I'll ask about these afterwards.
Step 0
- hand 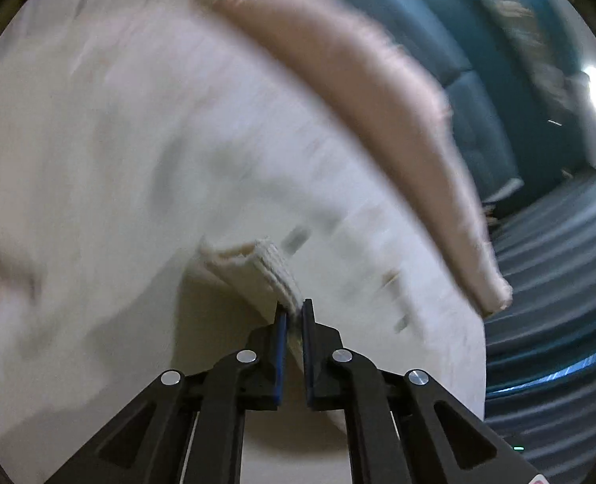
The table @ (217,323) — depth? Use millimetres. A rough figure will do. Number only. 175
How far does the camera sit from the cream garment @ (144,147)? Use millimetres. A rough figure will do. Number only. 185
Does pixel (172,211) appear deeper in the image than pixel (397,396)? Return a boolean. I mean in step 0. True
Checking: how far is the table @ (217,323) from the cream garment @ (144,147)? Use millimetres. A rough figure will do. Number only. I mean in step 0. 172
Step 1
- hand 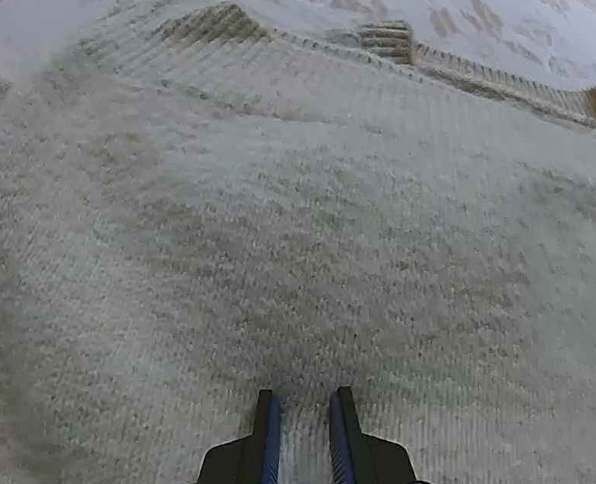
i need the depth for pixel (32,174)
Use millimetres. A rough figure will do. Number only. 130
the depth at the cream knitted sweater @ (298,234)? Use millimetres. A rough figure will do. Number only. 132
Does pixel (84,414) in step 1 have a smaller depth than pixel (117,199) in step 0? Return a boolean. True
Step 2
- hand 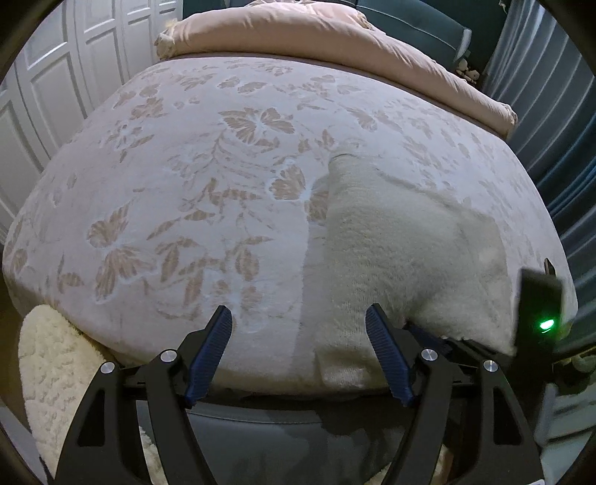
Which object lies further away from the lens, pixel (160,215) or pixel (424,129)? pixel (424,129)
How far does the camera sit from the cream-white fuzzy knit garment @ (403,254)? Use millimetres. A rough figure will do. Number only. 193
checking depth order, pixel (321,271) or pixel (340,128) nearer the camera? pixel (321,271)
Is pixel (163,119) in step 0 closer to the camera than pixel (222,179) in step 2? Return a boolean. True
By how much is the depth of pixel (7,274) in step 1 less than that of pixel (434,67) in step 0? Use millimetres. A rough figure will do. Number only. 921
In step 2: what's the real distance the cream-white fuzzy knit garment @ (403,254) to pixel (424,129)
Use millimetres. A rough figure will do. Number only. 491
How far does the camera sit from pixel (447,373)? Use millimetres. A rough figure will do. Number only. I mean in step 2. 61
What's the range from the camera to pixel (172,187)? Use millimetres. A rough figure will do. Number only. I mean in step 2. 261
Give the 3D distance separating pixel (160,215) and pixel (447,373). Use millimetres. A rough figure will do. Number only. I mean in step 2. 295
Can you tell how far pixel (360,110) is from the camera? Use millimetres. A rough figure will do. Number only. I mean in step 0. 514
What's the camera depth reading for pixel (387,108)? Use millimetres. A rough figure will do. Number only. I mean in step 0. 494
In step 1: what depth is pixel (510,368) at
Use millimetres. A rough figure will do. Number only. 124
